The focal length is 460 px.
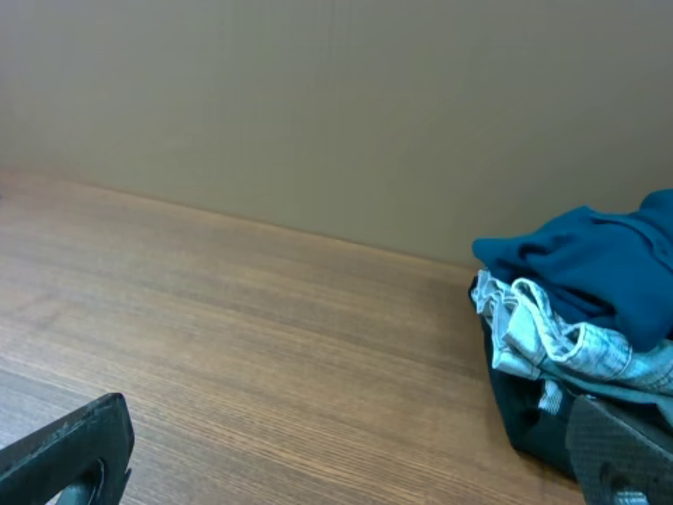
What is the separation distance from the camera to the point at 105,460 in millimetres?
86

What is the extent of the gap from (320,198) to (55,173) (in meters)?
0.48

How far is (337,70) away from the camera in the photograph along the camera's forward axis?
560 millimetres

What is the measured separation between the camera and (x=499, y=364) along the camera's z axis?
0.36 m

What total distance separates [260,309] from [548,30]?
1.394 ft

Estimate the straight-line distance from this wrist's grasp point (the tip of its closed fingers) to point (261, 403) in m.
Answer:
0.28

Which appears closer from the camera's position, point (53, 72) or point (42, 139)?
point (53, 72)

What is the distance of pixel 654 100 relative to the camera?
46.4 centimetres

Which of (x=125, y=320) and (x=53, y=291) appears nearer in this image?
(x=125, y=320)

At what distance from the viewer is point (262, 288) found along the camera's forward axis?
0.52 metres

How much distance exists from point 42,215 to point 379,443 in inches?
22.66

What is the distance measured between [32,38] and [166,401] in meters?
0.63

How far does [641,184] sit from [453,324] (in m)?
0.28

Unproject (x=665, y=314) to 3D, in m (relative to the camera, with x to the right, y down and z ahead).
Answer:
(0.231, 0.044, 0.305)

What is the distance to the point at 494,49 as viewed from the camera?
0.49m

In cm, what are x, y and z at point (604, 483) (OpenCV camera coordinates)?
(5.0, 4.3, 8.1)

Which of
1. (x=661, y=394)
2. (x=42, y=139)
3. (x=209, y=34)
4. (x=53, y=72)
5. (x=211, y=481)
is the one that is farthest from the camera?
(x=42, y=139)

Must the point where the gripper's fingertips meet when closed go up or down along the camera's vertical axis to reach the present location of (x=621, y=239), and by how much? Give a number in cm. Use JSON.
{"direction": "up", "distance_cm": 4.5}

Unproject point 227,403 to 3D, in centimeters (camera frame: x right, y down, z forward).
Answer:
(-8.4, 11.7, 35.7)

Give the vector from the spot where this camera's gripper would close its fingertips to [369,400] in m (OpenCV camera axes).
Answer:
(0.023, 0.087, 0.278)

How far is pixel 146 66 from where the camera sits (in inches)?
25.37

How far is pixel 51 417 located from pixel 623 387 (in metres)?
0.42

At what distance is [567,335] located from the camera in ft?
1.13

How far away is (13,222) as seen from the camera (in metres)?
0.62

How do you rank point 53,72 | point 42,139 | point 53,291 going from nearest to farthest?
point 53,291, point 53,72, point 42,139

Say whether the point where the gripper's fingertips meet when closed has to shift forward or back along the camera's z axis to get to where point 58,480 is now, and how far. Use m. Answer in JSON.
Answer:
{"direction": "back", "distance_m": 0.022}

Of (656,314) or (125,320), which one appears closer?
(656,314)
